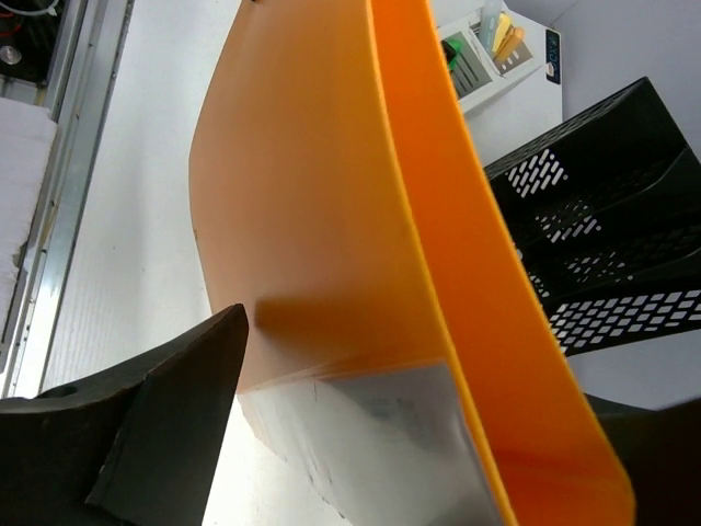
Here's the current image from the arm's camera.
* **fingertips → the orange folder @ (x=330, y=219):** 2.3 inches.
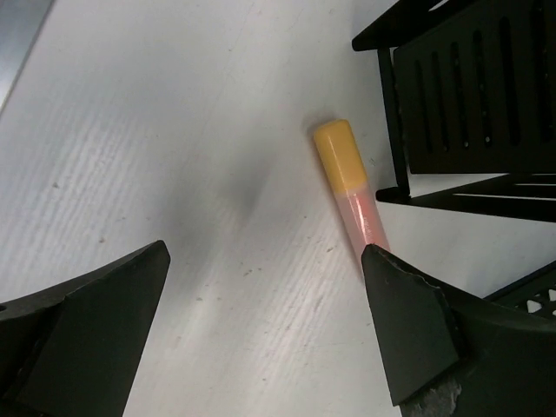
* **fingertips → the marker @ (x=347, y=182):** 3.2 inches.
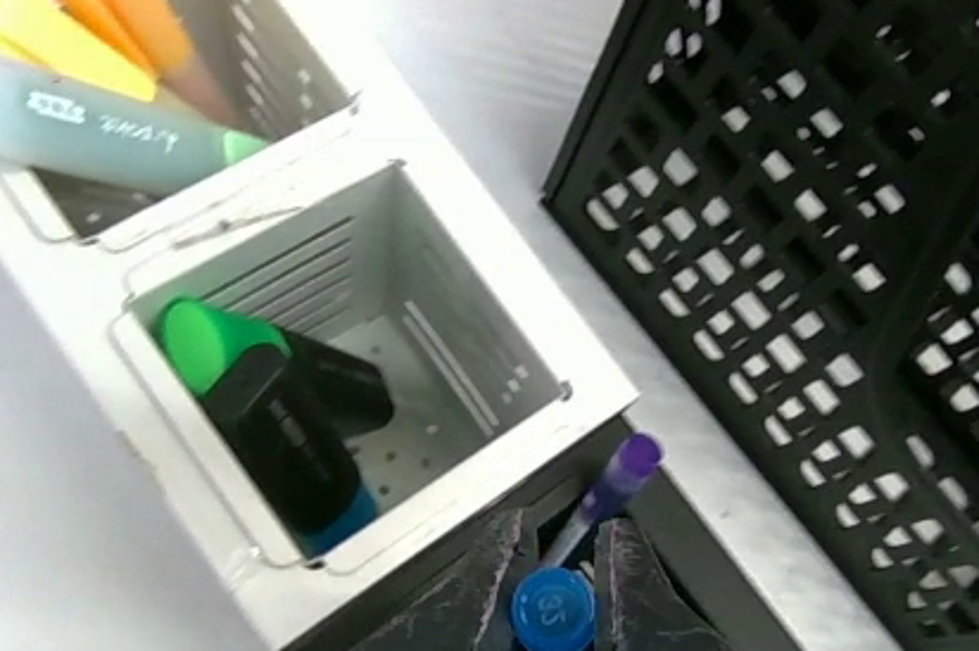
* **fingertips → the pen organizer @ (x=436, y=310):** 6.0 inches.
